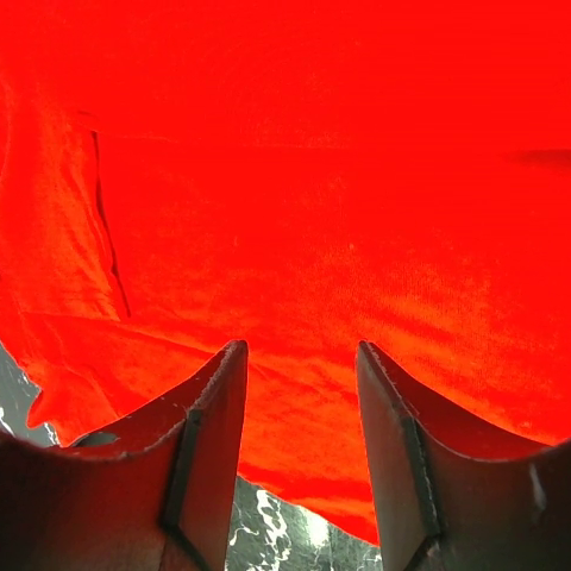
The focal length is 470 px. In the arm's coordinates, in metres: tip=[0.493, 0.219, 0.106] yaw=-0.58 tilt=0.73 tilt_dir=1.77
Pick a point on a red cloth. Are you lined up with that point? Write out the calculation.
Red cloth: pixel (441, 183)
Going straight down, the gripper lands at: (404, 271)
Offset right in the image: about 0.014 m
Offset up in the image: about 0.042 m
Image right, in the arm's axes = (cos(yaw), sin(yaw)) = (cos(-0.58), sin(-0.58)) = (0.836, -0.548)
Image up, in the arm's axes = (-sin(yaw), cos(yaw)) = (0.548, 0.836)
Move = offset right * image right + offset up * image up = 0.014 * (0.836, -0.548) + 0.042 * (0.548, 0.836) = (0.035, 0.027) m
Goal = tip + move = (0.493, 0.219) + (0.035, 0.027) = (0.528, 0.246) m
Distance to move = sqrt(0.035^2 + 0.027^2) = 0.044 m
Lined up (within 0.02 m)? 0.044 >= 0.02, so no
